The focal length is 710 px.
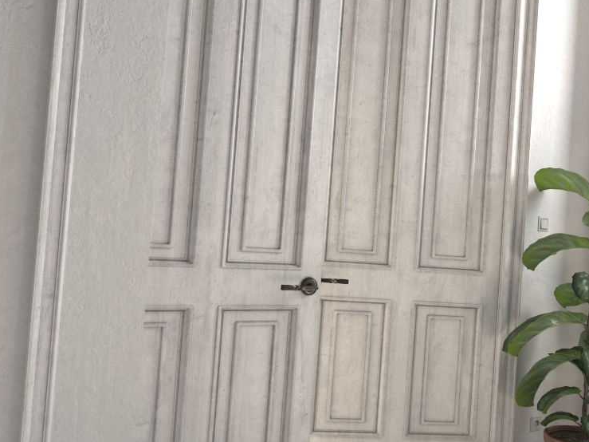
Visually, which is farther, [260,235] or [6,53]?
[260,235]

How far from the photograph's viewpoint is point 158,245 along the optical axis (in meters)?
2.81

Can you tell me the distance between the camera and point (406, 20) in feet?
11.8

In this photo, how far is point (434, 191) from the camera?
3.64 meters

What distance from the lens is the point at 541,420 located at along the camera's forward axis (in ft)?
12.5

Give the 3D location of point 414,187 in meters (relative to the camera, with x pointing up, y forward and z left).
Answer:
(0.17, 3.61, -0.62)

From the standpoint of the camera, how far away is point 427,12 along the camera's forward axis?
361cm

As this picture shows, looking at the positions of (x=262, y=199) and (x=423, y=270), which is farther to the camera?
(x=423, y=270)

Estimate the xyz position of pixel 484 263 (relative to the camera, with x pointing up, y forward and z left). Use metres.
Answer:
(-0.22, 3.64, -0.99)

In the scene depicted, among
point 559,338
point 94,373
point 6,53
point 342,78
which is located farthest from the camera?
point 559,338

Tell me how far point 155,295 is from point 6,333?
0.54m

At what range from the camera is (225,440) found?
2.98m

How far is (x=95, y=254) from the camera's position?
8.75ft

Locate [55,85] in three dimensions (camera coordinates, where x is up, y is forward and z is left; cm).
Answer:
(48, 255, 84)

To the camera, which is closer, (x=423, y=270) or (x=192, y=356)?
(x=192, y=356)

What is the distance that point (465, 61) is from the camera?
365 cm

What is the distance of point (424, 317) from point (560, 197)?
1.04 meters

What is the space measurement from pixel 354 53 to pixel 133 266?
63.8 inches

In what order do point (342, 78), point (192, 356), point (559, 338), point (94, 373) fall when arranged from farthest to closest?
point (559, 338)
point (342, 78)
point (192, 356)
point (94, 373)

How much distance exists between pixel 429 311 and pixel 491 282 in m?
0.36

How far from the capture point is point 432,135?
363 cm

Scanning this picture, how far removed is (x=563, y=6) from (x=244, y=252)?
2.31 m

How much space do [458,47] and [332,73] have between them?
35.0 inches
